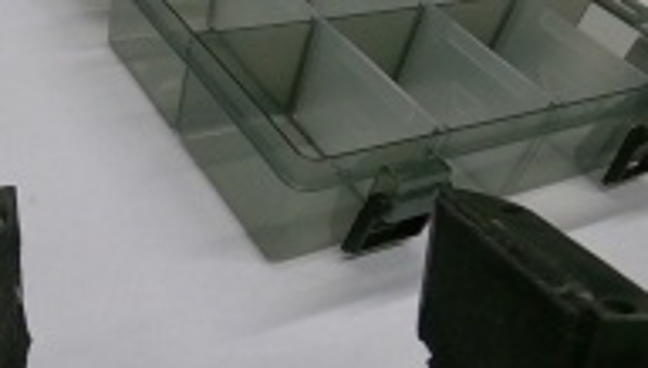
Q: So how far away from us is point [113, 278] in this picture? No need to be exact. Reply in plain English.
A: Depth: 198 millimeters.
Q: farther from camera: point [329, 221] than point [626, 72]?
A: No
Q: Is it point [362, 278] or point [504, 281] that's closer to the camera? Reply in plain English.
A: Should be point [504, 281].
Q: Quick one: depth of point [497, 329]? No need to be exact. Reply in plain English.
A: Roughly 94 millimeters from the viewpoint.
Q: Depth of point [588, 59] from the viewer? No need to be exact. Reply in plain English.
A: I'd estimate 292 millimeters.
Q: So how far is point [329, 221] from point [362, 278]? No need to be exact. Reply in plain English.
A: That's roughly 22 millimeters.
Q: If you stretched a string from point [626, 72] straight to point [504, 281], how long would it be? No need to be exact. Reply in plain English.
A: My estimate is 212 millimeters.
